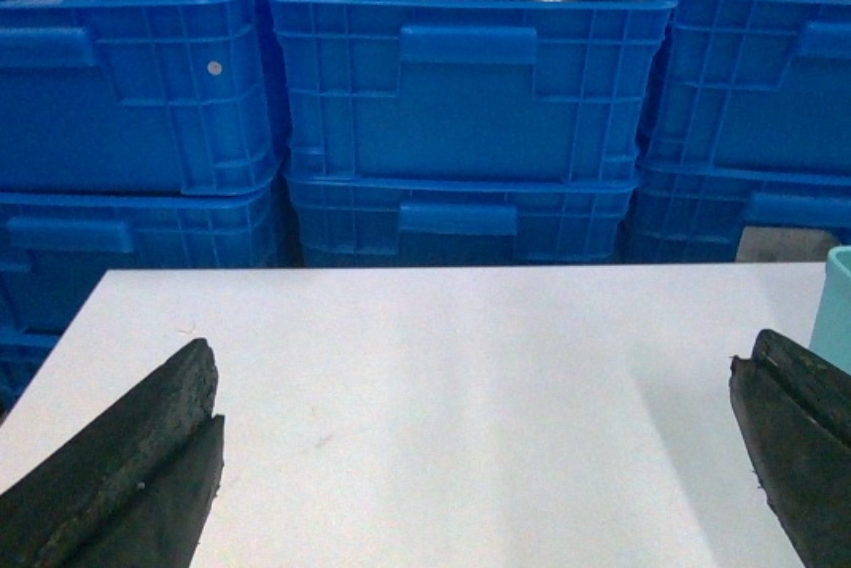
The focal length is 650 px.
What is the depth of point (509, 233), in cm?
56.9
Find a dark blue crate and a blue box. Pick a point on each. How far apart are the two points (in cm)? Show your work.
Dark blue crate: pixel (786, 83), depth ≈ 54.4 cm
Blue box: pixel (489, 83), depth ≈ 51.3 cm
Offset across the image ≈ 25.5 cm
Depth offset = 54.4 − 51.3 = 3.1 cm
Distance = √(offset across the image² + depth offset²) = √(25.5² + 3.1²) = 25.7 cm
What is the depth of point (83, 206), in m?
0.53
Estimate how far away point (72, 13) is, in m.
0.45
